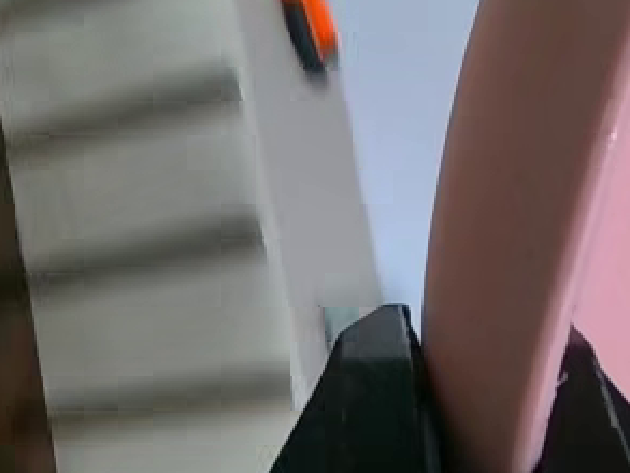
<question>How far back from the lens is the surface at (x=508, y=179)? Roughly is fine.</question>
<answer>7 centimeters</answer>
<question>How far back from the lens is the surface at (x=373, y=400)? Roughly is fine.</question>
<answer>7 centimeters</answer>
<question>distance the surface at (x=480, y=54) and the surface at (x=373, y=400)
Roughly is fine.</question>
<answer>3 centimeters</answer>
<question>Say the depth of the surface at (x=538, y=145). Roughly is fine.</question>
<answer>6 centimeters</answer>
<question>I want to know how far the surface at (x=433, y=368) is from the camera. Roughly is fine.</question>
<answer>7 centimeters</answer>
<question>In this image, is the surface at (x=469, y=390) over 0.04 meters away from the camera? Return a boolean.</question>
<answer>true</answer>
